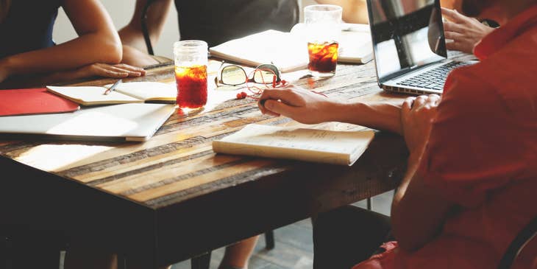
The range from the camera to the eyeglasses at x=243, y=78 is 80.3 inches.
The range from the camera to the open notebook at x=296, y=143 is 63.3 inches.
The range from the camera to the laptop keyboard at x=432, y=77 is 79.9 inches.
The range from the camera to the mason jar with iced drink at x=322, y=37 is 84.0 inches.
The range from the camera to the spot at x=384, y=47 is 78.9 inches.
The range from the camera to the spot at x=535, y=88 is 53.4 inches.
